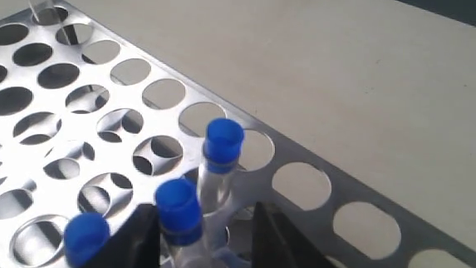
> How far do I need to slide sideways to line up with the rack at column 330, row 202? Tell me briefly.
Approximately 4.4 cm right.
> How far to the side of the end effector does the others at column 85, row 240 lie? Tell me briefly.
I'd say 3.0 cm left.
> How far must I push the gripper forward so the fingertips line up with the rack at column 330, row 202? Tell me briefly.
Still 2.5 cm.
